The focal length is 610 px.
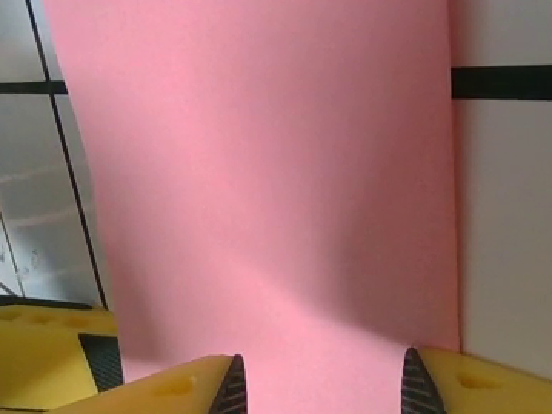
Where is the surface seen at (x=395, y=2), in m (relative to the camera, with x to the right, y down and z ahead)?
(0.015, -0.026, 0.075)

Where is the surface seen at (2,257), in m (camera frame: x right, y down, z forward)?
(-0.129, 0.024, 0.297)

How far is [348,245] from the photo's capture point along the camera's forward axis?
97 millimetres

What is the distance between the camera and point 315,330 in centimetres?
11.1

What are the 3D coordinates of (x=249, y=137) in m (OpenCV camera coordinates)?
(-0.004, -0.012, 0.106)

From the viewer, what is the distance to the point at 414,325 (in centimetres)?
9.2

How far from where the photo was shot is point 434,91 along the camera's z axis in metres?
0.076

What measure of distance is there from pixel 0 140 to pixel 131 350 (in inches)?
4.43

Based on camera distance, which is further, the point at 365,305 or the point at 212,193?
the point at 212,193

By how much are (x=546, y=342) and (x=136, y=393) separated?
0.171 ft

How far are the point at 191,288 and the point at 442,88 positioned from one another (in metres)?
0.084

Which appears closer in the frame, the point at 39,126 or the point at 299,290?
the point at 299,290

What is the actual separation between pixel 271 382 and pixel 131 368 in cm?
6.2

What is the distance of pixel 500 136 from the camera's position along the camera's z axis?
7.1cm

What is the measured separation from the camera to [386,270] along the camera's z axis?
0.092 m

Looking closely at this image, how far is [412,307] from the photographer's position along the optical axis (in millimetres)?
91

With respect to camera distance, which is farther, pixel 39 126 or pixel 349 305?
pixel 39 126

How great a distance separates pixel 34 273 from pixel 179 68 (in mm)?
174

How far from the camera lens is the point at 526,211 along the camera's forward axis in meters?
0.072

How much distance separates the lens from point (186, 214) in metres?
0.131

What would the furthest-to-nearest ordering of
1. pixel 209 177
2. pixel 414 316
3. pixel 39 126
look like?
pixel 39 126 > pixel 209 177 > pixel 414 316

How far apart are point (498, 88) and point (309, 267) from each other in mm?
48

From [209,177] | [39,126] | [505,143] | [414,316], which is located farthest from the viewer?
[39,126]
